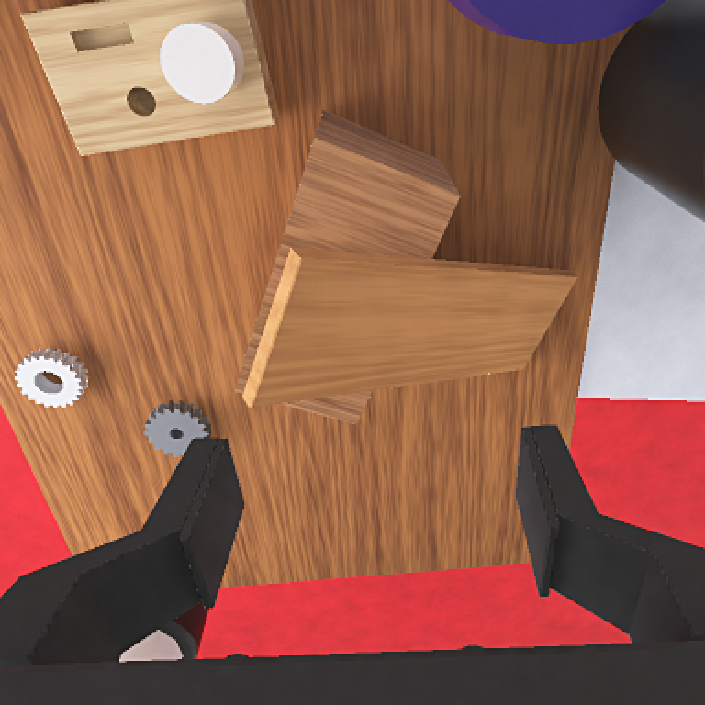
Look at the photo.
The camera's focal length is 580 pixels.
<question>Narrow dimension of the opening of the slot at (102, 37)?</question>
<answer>0.7 centimeters</answer>
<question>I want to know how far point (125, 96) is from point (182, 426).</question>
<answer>17.1 centimeters</answer>
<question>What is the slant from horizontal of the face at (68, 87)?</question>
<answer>0°</answer>
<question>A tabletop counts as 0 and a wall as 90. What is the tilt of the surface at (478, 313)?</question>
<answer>35°</answer>
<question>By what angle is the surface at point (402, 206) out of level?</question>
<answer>0°</answer>
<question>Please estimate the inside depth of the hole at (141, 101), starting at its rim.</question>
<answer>1.3 centimeters</answer>
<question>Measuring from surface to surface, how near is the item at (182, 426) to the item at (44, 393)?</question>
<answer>3.5 centimeters</answer>
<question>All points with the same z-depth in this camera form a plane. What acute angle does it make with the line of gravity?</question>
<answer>59°</answer>
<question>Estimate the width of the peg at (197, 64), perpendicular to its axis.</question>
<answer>2.5 centimeters</answer>
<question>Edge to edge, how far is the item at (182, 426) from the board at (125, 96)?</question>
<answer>13.6 centimeters</answer>
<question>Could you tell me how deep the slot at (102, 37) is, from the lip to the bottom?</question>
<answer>0.4 centimeters</answer>
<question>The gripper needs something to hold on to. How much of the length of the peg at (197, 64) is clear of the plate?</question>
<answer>2.1 centimeters</answer>
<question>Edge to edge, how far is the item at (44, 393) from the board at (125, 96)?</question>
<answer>11.0 centimeters</answer>
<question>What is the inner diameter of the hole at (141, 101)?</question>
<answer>1.1 centimeters</answer>
